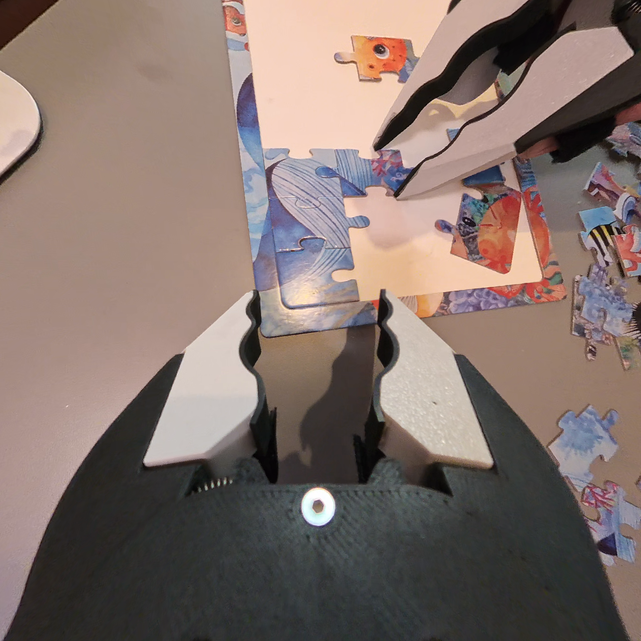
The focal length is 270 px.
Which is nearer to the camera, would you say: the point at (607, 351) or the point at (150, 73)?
It looks like the point at (150, 73) is nearer.

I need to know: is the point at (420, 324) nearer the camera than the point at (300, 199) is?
Yes

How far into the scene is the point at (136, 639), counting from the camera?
Roughly 1.4 inches from the viewpoint.

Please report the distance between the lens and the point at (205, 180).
Its depth is about 6.2 inches.

